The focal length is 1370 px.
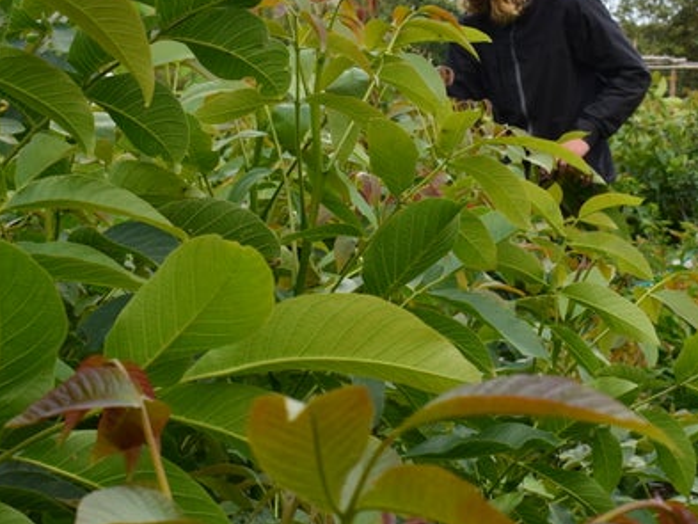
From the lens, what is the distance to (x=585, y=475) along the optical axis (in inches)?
59.4

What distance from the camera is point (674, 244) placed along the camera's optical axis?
826 centimetres

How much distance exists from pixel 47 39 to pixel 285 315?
0.71 m

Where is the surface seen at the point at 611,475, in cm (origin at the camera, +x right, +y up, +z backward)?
(27, -22, -139)

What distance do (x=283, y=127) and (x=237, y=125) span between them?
0.94 meters

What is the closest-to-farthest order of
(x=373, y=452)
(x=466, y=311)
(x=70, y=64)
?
1. (x=373, y=452)
2. (x=70, y=64)
3. (x=466, y=311)

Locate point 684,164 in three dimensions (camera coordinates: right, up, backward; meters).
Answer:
(2.45, 0.71, -9.84)

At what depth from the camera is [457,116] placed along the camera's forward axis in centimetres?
143

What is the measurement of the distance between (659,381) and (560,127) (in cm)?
385

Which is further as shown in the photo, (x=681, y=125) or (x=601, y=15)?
(x=681, y=125)

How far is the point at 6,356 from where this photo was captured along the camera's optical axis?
2.65ft

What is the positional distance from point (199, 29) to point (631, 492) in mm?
1264

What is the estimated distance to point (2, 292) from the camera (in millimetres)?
782

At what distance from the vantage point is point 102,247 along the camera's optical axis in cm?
117

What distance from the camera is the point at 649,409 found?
4.78 ft

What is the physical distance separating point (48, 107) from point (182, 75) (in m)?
1.16

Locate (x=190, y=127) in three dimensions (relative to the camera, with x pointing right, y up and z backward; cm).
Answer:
(-14, 12, -126)

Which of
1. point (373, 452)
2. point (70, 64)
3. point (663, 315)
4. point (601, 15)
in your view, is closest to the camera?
point (373, 452)

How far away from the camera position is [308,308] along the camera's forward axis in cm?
78

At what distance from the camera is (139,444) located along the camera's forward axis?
0.67 meters

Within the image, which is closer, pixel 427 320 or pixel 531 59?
pixel 427 320

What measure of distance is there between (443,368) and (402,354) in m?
0.03

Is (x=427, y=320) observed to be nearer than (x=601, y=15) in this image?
Yes
